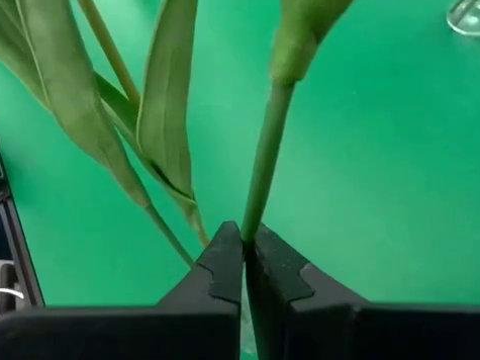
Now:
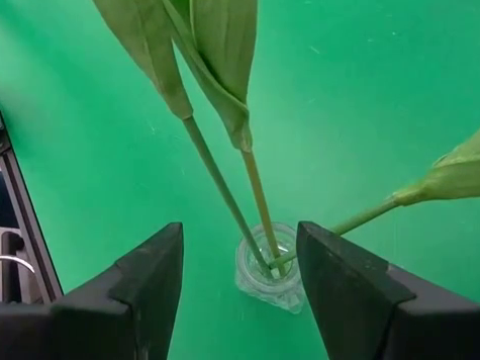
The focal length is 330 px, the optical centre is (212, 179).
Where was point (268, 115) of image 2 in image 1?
[244, 167]
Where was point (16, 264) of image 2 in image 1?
[14, 297]
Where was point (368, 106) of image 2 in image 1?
[333, 159]
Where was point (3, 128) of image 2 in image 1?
[4, 178]
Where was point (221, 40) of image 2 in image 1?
[165, 160]
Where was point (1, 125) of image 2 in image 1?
[2, 175]
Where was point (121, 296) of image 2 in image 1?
on the gripper
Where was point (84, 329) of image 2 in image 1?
on the gripper
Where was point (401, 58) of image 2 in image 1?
[362, 115]
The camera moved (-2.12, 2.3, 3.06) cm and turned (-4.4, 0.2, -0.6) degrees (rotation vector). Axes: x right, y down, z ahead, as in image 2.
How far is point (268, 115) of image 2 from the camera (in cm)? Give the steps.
Same point in image 1: (244, 167)
Lens distortion: small
With the camera's turn undone = (244, 167) rotated by (4.4, -0.2, 0.6) degrees = (243, 142)
Disparity in y = 142 - 115 = 27 px
Pixels from centre = 142 - 179 = -37 px
Depth = (focal length · move down - pixels from centre · move ahead) / disparity = (330 · 2.3 - (-37) · 3.06) / 27 = (759 - (-113.22)) / 27 = 872.22 / 27 = 32.3 cm
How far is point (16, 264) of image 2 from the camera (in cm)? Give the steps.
Same point in image 1: (14, 297)
Lens distortion: small
With the camera's turn undone = (14, 297) rotated by (4.4, -0.2, 0.6) degrees = (16, 267)
Disparity in y = 267 - 264 = 3 px, too small to triangulate
Depth by eye ≈ 131.1 cm
